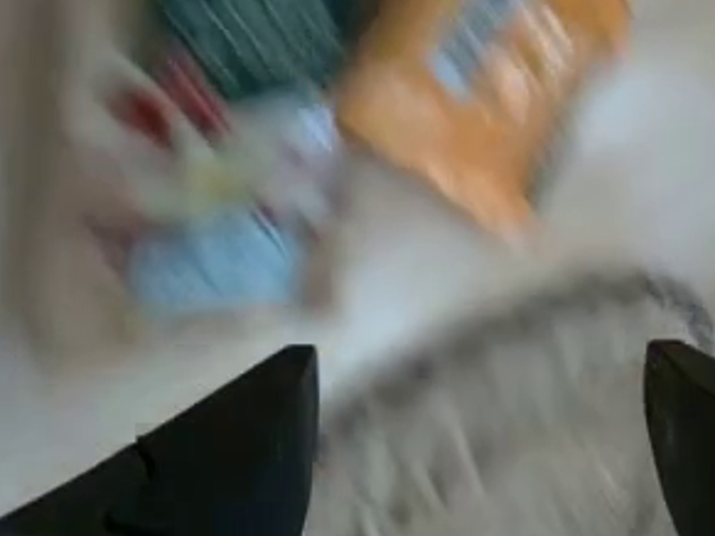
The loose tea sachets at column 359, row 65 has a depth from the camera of 5.5 inches.
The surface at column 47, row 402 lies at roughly 5.4 inches from the camera.
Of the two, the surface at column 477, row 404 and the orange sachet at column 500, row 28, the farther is the surface at column 477, row 404.
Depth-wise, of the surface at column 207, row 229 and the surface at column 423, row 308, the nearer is the surface at column 207, row 229.
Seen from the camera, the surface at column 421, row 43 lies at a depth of 5.7 inches.
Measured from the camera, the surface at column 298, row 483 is 3.7 inches away.
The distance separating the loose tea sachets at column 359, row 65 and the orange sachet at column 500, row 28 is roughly 1.4 inches.
